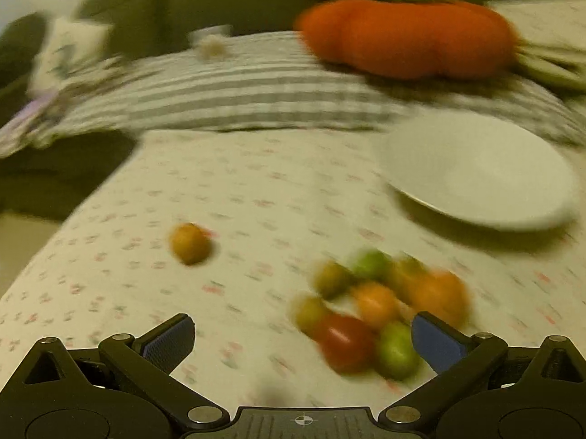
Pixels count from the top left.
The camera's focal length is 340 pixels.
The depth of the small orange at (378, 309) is 20 cm.
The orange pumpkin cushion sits 35 cm from the camera.
